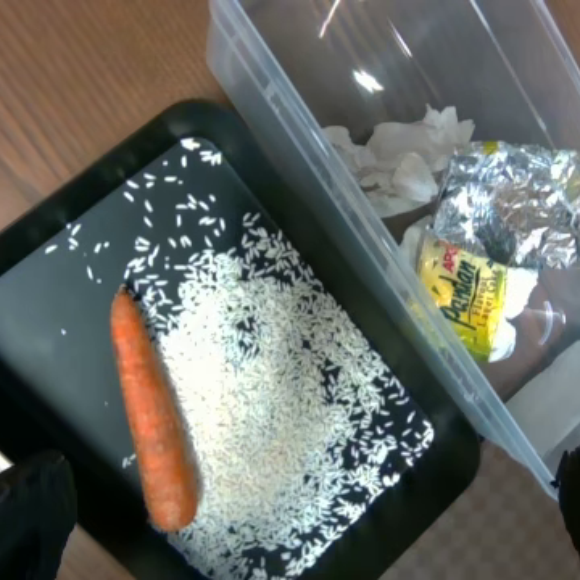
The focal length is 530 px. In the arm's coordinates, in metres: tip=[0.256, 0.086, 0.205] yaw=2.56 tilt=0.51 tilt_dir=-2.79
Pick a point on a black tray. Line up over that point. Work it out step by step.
Black tray: at (21, 413)
Spot straight below the gripper: (192, 332)
Offset right in the image ≈ -0.088 m
Offset up in the image ≈ -0.040 m
Image right, in the arm's axes = (cos(yaw), sin(yaw)) = (cos(2.56), sin(2.56)) = (-0.836, 0.549)
Image up, in the arm's axes = (-sin(yaw), cos(yaw)) = (-0.549, -0.836)
Move = offset right × image right + offset up × image up = -0.088 × (-0.836, 0.549) + (-0.040) × (-0.549, -0.836) = (0.096, -0.015) m
Target = tip + move = (0.256, 0.086) + (0.096, -0.015) = (0.352, 0.071) m
Distance to move = √(0.096² + (-0.015)²) = 0.097 m
Lined up before moving (within 0.02 m)? 0.097 ≥ 0.02, so no
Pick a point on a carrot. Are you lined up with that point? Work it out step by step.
Carrot: at (153, 418)
Spot straight below the gripper: (192, 332)
Offset right in the image ≈ -0.022 m
Offset up in the image ≈ -0.042 m
Image right, in the arm's axes = (cos(yaw), sin(yaw)) = (cos(2.56), sin(2.56)) = (-0.836, 0.549)
Image up, in the arm's axes = (-sin(yaw), cos(yaw)) = (-0.549, -0.836)
Move = offset right × image right + offset up × image up = -0.022 × (-0.836, 0.549) + (-0.042) × (-0.549, -0.836) = (0.041, 0.023) m
Target = tip + move = (0.256, 0.086) + (0.041, 0.023) = (0.297, 0.109) m
Distance to move = √(0.041² + 0.023²) = 0.047 m
Lined up (within 0.02 m)? 0.047 ≥ 0.02, so no
